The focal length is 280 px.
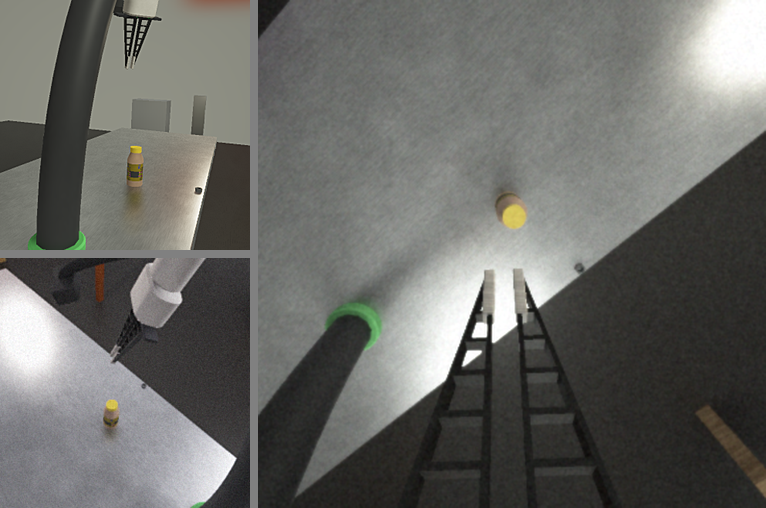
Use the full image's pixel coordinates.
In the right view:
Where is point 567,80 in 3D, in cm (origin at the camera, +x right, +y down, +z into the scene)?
(8.0, -25.2, 40.9)

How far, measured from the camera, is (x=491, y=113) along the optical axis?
0.41m

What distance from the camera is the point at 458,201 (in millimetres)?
449

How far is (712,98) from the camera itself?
437 mm

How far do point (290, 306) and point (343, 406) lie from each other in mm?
235

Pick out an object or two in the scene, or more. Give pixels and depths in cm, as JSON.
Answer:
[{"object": "bottle", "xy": [511, 209], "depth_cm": 35.8}]

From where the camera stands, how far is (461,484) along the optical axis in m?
1.66

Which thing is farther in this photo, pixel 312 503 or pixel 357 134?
pixel 312 503

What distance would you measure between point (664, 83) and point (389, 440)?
1872 millimetres

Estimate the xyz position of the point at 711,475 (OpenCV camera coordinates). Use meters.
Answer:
(1.270, 1.420, 1.837)

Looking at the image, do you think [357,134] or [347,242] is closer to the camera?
[357,134]

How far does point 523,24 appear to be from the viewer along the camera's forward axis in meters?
0.38

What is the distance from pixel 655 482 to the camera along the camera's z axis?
5.935 ft

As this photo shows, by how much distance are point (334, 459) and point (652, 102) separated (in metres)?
0.92

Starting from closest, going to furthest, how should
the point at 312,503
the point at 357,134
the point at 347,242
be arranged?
the point at 357,134, the point at 347,242, the point at 312,503

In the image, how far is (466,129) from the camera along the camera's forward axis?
417 mm

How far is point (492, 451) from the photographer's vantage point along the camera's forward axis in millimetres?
1593

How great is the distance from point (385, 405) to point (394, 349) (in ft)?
0.45
